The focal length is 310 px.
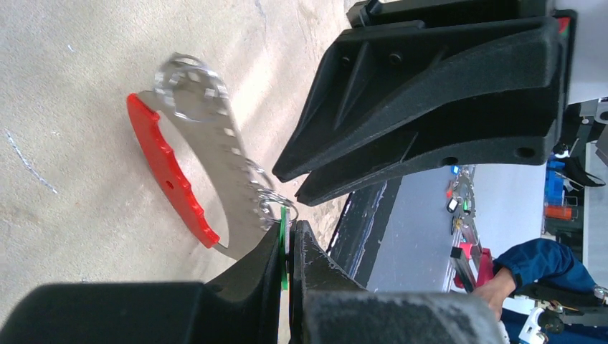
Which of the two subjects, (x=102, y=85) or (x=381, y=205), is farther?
(x=381, y=205)

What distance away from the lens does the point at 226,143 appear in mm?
160

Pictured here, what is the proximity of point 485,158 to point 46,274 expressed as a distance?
0.235m

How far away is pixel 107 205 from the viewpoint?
183 millimetres

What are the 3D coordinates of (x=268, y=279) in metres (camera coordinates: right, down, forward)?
(-0.010, 0.028, 0.082)

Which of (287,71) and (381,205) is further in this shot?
(381,205)

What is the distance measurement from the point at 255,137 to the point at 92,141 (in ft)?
0.406

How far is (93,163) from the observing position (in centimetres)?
17.6

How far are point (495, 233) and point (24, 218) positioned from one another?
273.7 centimetres

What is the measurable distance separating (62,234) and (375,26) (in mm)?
197

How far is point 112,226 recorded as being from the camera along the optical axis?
186mm

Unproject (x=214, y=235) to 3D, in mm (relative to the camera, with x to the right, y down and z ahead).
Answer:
(-66, 44, 219)

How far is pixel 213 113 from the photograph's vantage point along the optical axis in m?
0.150

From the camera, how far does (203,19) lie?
225 millimetres

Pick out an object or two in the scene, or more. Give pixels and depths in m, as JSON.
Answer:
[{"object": "green-headed key", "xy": [285, 247], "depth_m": 0.108}]

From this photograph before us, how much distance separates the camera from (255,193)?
0.586 feet

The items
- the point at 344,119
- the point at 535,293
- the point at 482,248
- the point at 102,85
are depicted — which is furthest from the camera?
the point at 482,248

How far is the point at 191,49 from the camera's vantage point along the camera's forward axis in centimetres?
21.9
